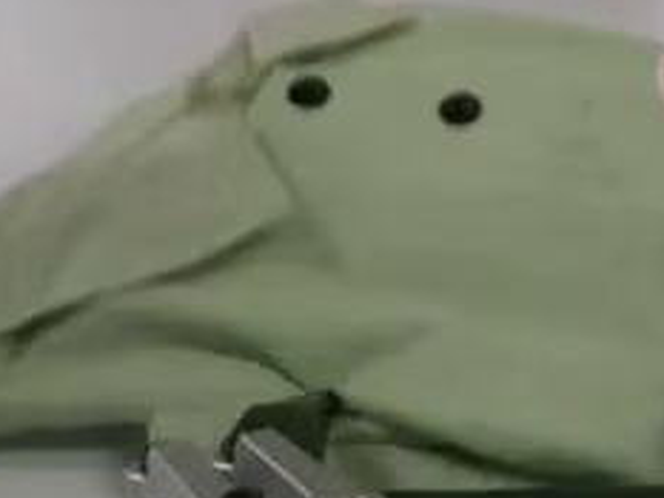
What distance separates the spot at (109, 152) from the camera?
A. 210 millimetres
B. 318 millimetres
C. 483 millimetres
B
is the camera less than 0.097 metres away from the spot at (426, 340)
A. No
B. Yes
A
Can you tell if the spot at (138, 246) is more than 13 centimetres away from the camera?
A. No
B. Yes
B
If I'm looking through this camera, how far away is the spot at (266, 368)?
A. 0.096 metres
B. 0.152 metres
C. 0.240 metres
C
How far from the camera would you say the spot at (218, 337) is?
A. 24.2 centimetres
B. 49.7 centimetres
A
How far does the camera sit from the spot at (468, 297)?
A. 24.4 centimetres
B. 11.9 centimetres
A
